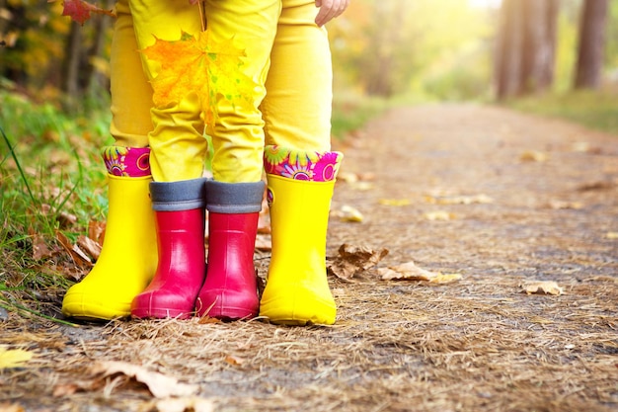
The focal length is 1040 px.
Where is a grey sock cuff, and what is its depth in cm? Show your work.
Pixel: (179, 195)
Opposite edges: (150, 198), (205, 192)
Span in the image = sqrt((205 - 150)^2 + (198 - 192)^2) = 55 px
True span: about 8.9 cm
Depth = focal length * true span / span in the image = 1040 * 8.9 / 55 = 168.3 cm
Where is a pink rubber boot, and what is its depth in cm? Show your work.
Pixel: (176, 251)
Opposite edges: (167, 317), (186, 181)
Span in the image = sqrt((186 - 167)^2 + (317 - 181)^2) = 137 px
True span: about 22.2 cm
Depth = focal length * true span / span in the image = 1040 * 22.2 / 137 = 168.5 cm
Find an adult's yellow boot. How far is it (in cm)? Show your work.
Pixel: (299, 235)
Opposite edges: (297, 324), (301, 152)
Span in the image = sqrt((301 - 297)^2 + (324 - 152)^2) = 172 px
True span: about 28.6 cm
Depth = focal length * true span / span in the image = 1040 * 28.6 / 172 = 172.9 cm
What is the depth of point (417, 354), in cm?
154.3
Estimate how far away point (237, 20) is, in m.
1.625
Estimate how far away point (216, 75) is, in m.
1.643
